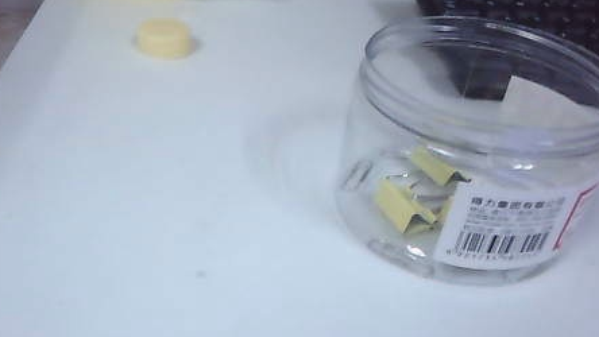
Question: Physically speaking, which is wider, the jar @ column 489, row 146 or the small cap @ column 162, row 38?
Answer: jar

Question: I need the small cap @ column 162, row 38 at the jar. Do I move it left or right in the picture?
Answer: right

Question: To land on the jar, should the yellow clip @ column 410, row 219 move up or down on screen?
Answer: up

